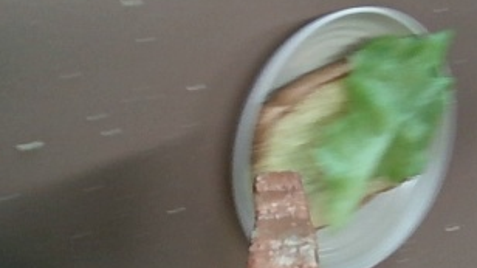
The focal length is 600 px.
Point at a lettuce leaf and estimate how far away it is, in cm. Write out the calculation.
Location: (400, 85)
Edge pixels: (344, 223), (414, 36)
Size in pixels = √((414 − 344)² + (223 − 36)²) = 200 px
Real size ≈ 14.8 cm
Distance from the camera = focal length × real size ÷ size in pixels = 600 × 14.8 ÷ 200 = 44.4 cm
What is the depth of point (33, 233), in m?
0.325
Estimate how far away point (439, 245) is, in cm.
57.4
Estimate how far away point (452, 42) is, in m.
0.504
